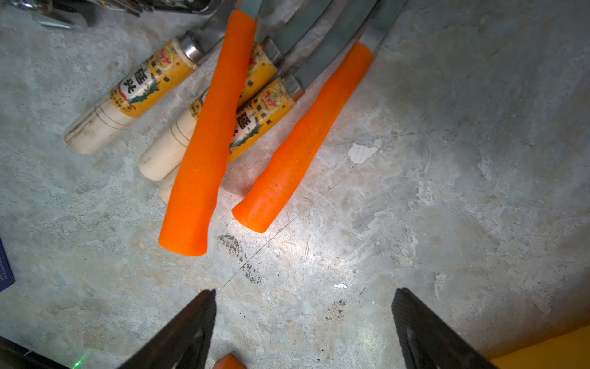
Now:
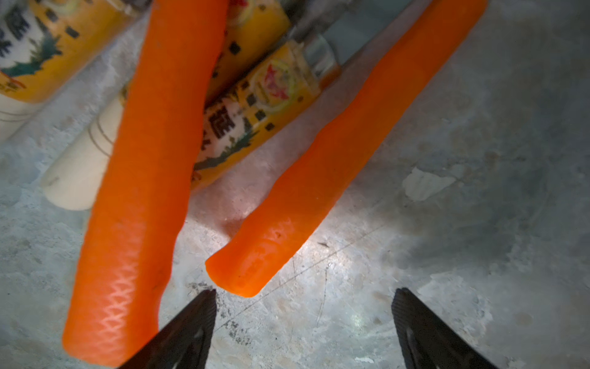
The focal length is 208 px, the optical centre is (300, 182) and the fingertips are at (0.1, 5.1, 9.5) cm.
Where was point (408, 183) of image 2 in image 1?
[351, 152]
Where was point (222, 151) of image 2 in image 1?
[244, 136]
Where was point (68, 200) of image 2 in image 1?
[151, 173]
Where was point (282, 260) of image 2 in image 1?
[280, 205]
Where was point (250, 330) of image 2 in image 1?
[260, 270]
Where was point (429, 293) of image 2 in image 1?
[375, 227]
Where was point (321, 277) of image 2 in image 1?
[306, 222]
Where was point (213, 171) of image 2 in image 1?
[238, 149]
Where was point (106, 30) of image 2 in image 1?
[182, 77]
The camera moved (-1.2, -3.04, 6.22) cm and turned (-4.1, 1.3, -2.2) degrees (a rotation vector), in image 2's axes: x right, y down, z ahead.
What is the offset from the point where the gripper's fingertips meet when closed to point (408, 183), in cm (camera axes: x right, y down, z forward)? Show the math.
Match in image 1: (351, 152)
Lens distortion: small
With the camera's turn undone = (351, 152) rotated by (4.1, -1.3, 2.2) degrees = (348, 139)
Parallax in x = 348 - 408 = -60 px
Pixels from centre = 348 - 300 = 48 px
Depth = (focal length × move right - pixels from centre × move ahead) / parallax = (208 × (-1.2) - 48 × 6.22) / (-60) = (-249.6 - 298.56) / (-60) = -548.16 / (-60) = 9.1 cm
Right of the camera = (x - centre x) × depth / focal length = (408 - 300) × 9.1 / 208 = 4.7 cm
Down from the camera = (y - centre y) × depth / focal length = (183 - 182) × 9.1 / 208 = 0.0 cm
From the fingertips = (right, down, depth) - fingertips = (4.7, 0.0, 9.1) - (0.1, 5.1, 9.5) = (4.6, -5.1, -0.4) cm
Between the fingers? no
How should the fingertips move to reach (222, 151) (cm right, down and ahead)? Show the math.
Match in image 1: (244, 136)
Lens distortion: small, but non-square pixels can throw off triangulation
Depth ≈ 7.6 cm
Right of the camera = (x - centre x) × depth / focal length = (222 - 300) × 7.6 / 208 = -2.8 cm
Down from the camera = (y - centre y) × depth / focal length = (151 - 182) × 7.6 / 208 = -1.1 cm
From the fingertips = (right, down, depth) - fingertips = (-2.8, -1.1, 7.6) - (0.1, 5.1, 9.5) = (-2.9, -6.2, -1.9) cm
Between the fingers? no
